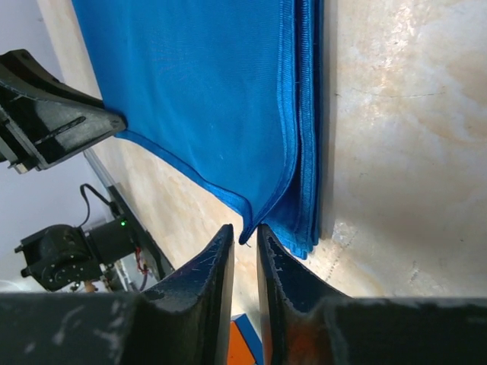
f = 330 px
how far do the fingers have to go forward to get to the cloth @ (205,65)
7.2 cm ahead.
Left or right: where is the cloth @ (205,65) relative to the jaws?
The cloth @ (205,65)? left.
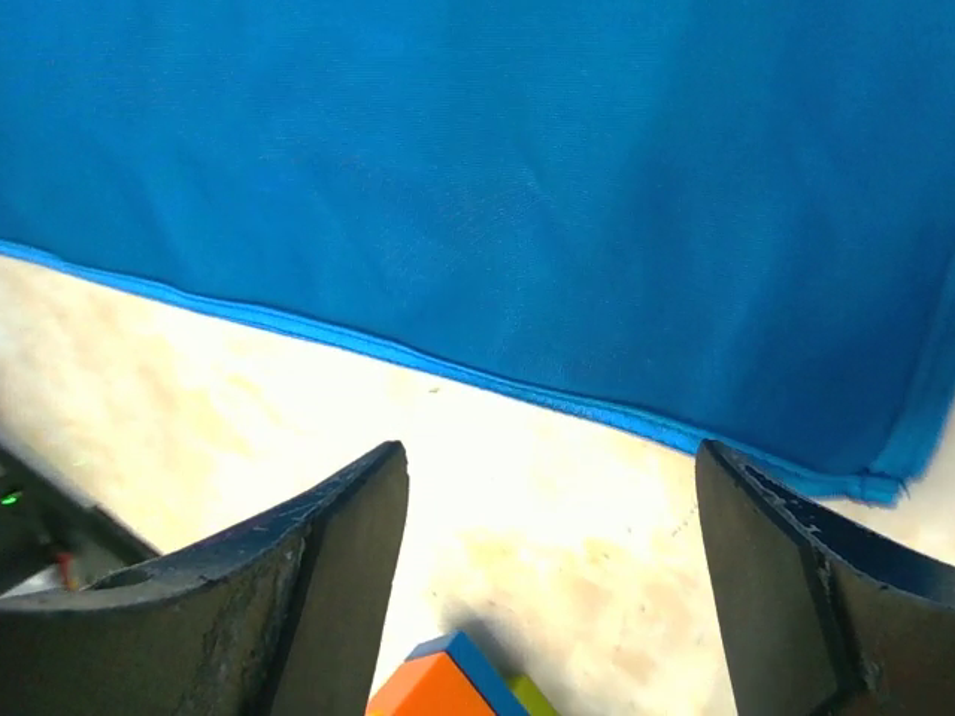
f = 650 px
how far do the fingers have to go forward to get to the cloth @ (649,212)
3.6 cm ahead.
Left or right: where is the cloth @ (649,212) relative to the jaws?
The cloth @ (649,212)? right.
